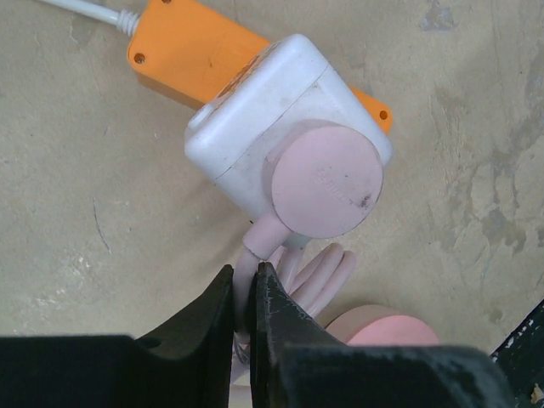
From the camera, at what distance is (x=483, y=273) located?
0.296 m

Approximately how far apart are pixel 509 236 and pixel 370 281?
132 millimetres

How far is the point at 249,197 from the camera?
0.122 meters

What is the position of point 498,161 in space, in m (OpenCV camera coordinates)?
(0.184, -0.035, 0.296)

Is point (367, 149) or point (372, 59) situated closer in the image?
point (367, 149)

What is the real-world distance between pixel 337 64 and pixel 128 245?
18.6cm

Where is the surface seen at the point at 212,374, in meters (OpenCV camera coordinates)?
(-0.012, 0.035, 0.075)

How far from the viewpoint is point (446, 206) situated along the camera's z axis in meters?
0.284

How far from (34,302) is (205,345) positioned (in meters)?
0.192

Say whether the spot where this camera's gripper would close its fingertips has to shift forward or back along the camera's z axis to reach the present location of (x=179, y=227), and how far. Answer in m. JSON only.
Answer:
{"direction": "forward", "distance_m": 0.085}

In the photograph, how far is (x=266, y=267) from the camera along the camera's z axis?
12.5cm

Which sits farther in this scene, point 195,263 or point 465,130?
point 465,130

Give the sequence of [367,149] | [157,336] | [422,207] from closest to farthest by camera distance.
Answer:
[157,336] → [367,149] → [422,207]

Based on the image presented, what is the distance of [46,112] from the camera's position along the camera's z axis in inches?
8.30

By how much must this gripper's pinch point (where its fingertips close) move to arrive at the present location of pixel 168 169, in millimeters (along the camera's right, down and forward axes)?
(-56, -47, 82)

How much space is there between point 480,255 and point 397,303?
8.3 centimetres

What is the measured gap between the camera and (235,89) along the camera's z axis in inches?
4.77

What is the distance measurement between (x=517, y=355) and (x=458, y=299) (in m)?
0.078

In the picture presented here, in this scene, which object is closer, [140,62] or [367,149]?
[367,149]

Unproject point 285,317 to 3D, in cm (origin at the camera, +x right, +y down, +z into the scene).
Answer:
(0.3, 2.8, 9.1)

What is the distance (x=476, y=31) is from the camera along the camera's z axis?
285 millimetres

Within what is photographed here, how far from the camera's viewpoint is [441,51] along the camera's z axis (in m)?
0.278

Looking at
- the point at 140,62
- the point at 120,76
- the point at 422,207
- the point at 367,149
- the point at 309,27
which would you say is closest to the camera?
the point at 367,149

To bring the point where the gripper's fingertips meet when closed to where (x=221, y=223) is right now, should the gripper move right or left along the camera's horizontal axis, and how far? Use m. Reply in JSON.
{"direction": "left", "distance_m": 0.024}

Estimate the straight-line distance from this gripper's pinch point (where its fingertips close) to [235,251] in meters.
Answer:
0.096

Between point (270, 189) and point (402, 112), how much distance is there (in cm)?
19.9

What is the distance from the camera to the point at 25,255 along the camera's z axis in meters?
0.210
